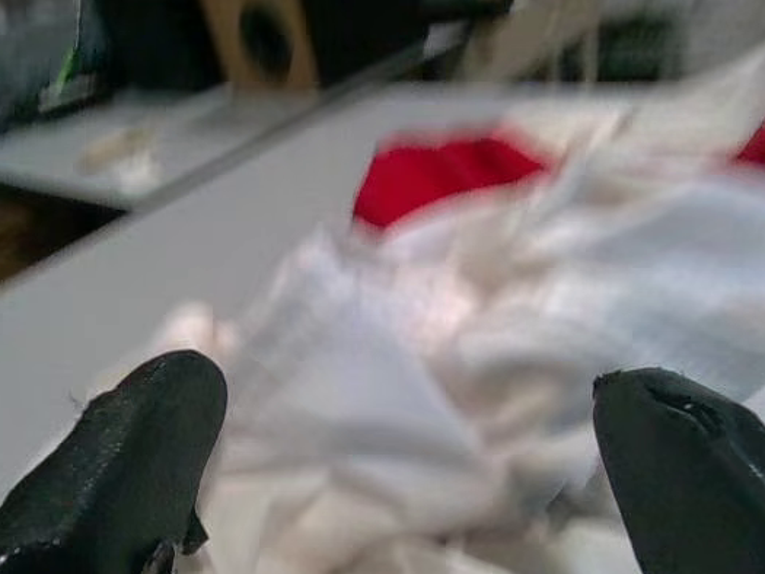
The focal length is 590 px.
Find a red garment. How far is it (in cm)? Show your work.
Pixel: (413, 174)
Edge pixels: (357, 198), (516, 141)
Size in pixels = √((516 - 357)² + (198 - 141)²) = 169 px
True size ≈ 7.6 cm
Depth = focal length · true size / size in pixels = 590 · 7.6 / 169 = 26.5 cm
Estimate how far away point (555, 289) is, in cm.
12.9
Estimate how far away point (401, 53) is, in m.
0.850
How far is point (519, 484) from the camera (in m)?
0.118
